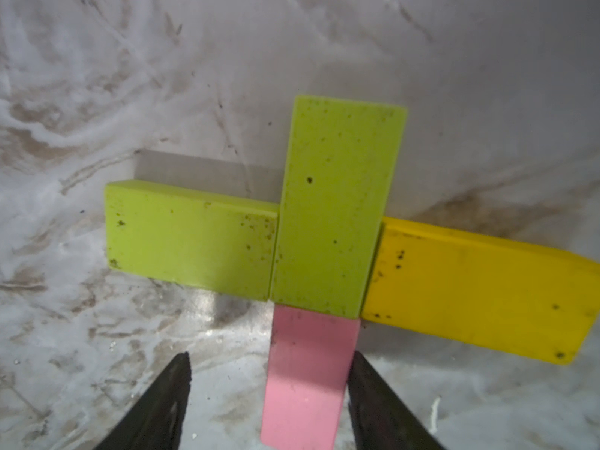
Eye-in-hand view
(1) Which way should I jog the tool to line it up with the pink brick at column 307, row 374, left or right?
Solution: Right.
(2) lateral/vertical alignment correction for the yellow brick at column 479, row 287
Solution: 0.059 m right / 0.040 m up.
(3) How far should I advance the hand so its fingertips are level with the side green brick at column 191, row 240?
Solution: 0.009 m.
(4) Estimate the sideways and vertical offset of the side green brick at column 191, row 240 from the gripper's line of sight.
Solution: 0.026 m left / 0.046 m up.
